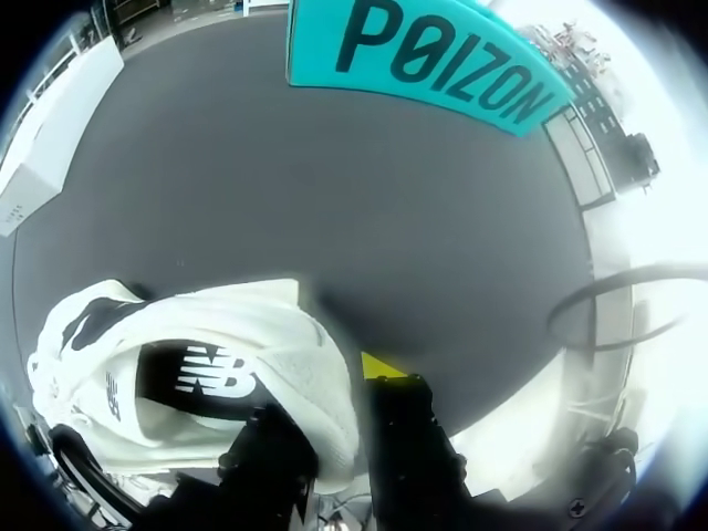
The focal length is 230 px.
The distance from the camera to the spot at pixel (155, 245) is 151 millimeters.
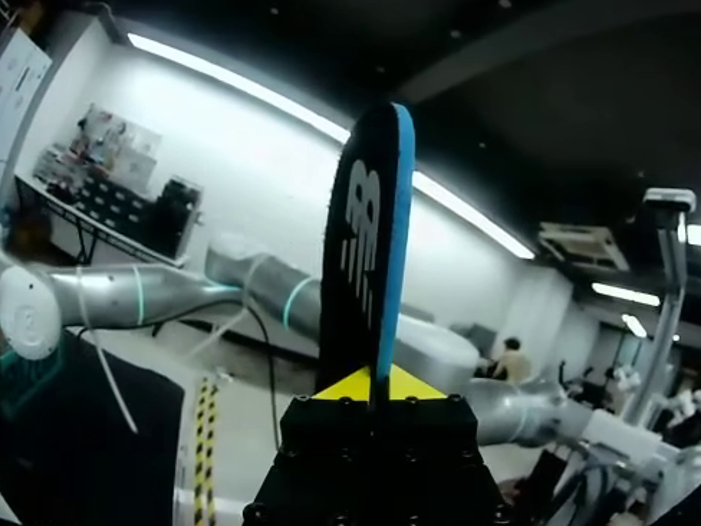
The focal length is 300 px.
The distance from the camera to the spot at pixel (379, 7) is 1833 millimeters.
